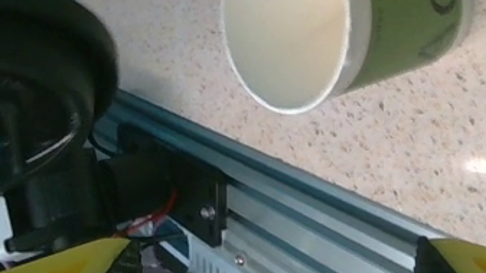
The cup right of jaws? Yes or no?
Yes

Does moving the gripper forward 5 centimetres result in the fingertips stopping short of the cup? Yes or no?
Yes

